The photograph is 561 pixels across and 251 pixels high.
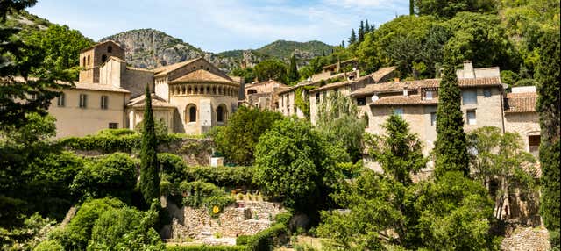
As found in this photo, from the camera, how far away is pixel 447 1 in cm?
6950

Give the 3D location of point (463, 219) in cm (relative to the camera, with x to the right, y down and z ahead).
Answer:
(764, 394, 1683)

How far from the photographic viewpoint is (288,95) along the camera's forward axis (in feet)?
180

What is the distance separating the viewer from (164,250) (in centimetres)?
1769

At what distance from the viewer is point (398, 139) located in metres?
18.5

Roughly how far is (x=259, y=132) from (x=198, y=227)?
10173mm

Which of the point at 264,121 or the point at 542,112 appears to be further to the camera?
the point at 264,121

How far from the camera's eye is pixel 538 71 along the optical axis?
474 inches

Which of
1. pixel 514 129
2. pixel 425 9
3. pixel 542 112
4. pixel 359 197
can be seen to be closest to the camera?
pixel 542 112

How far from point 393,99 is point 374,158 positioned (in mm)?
17686

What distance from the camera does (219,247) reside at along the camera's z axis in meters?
24.9

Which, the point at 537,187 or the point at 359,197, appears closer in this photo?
the point at 359,197

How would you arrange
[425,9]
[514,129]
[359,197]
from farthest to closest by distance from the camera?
[425,9], [514,129], [359,197]

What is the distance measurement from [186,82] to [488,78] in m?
29.0

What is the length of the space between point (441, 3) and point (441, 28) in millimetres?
20137

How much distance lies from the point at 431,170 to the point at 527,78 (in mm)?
24521

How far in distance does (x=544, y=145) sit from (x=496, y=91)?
880 inches

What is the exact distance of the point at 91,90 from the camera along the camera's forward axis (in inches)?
1545

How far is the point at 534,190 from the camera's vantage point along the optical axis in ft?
81.9

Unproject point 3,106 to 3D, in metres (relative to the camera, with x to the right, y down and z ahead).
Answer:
(-7.38, -0.50, 10.71)

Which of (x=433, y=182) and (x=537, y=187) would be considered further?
(x=537, y=187)

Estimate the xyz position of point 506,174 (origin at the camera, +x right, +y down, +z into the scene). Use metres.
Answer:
(14.13, 3.05, 25.20)

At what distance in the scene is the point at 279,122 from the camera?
3159cm
